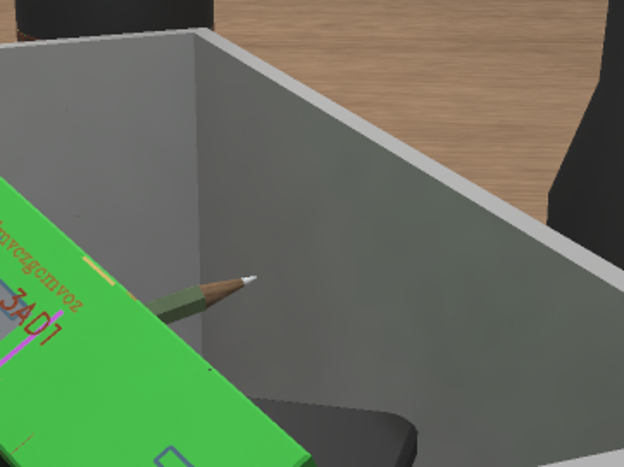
Operator: Determine whether point (221, 231) or the box located at (21, 323) is closer to the camera.
Robot: the box located at (21, 323)
Operator: depth check: point (369, 436) beyond point (385, 397)?
Robot: no
Operator: Tell me the distance from the camera to point (64, 397). Answer in centimeters.
Robot: approx. 33.9 centimeters
Operator: Given point (233, 14) and point (207, 21), return the one closer to the camera.
Robot: point (207, 21)
Operator: Need depth of point (340, 180) from the camera. Answer in centimeters.
Robot: approx. 48.4 centimeters
Operator: need distance the box located at (21, 323) to point (207, 21)
Answer in centimeters.
Robot: approx. 34.5 centimeters
